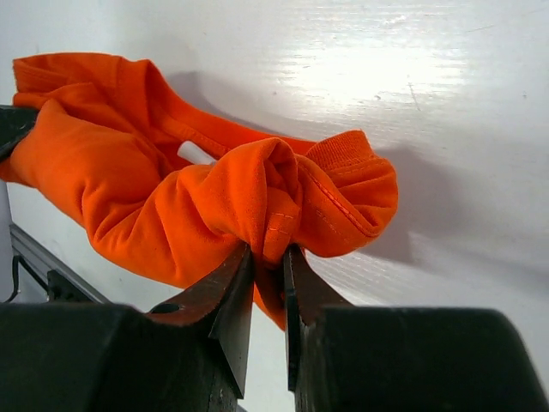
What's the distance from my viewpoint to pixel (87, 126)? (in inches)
8.1
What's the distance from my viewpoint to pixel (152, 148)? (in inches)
8.5
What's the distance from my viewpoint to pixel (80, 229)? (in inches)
18.2
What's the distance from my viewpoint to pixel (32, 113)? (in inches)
8.8
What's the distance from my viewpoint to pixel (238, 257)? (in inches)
4.6
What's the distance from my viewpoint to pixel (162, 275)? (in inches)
6.5
